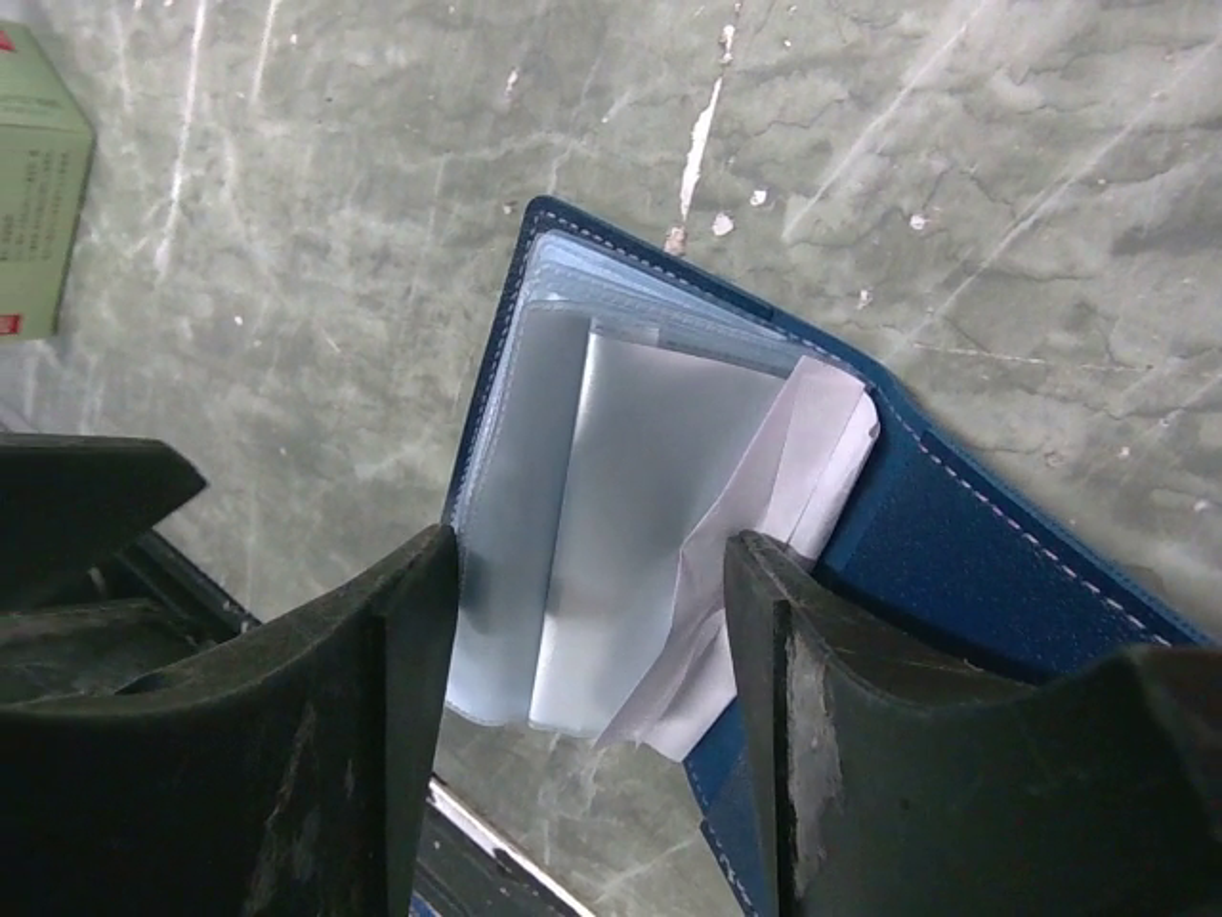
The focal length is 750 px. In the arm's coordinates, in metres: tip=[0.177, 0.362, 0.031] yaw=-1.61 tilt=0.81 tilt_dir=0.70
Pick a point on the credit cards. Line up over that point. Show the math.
Credit cards: pixel (640, 516)
Where the gripper would land: (609, 537)
Gap right in the picture ~ 0.010 m
Gap up in the picture ~ 0.007 m
Picture right, in the arm's axes = (cos(yaw), sin(yaw)) = (cos(-1.61), sin(-1.61)) = (-0.039, -0.999)
Picture up, in the arm's axes = (-sin(yaw), cos(yaw)) = (0.999, -0.039)
Move = gap right * picture right + gap up * picture up = 0.010 * (-0.039, -0.999) + 0.007 * (0.999, -0.039) = (0.007, -0.010) m
New position = tip + move = (0.177, 0.362) + (0.007, -0.010) = (0.184, 0.352) m
Distance to move = sqrt(0.007**2 + (-0.010)**2) = 0.012 m
Lined up already (within 0.02 m)? 0.012 < 0.02, so yes
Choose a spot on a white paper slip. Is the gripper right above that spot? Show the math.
White paper slip: pixel (812, 447)
Where the gripper would land: (609, 537)
Gap right in the picture ~ 0.035 m
Gap up in the picture ~ 0.022 m
Picture right, in the arm's axes = (cos(yaw), sin(yaw)) = (cos(-1.61), sin(-1.61)) = (-0.039, -0.999)
Picture up, in the arm's axes = (-sin(yaw), cos(yaw)) = (0.999, -0.039)
Move = gap right * picture right + gap up * picture up = 0.035 * (-0.039, -0.999) + 0.022 * (0.999, -0.039) = (0.021, -0.036) m
New position = tip + move = (0.177, 0.362) + (0.021, -0.036) = (0.198, 0.326) m
Distance to move = sqrt(0.021**2 + (-0.036)**2) = 0.042 m
Lined up (within 0.02 m)? 0.042 >= 0.02, so no
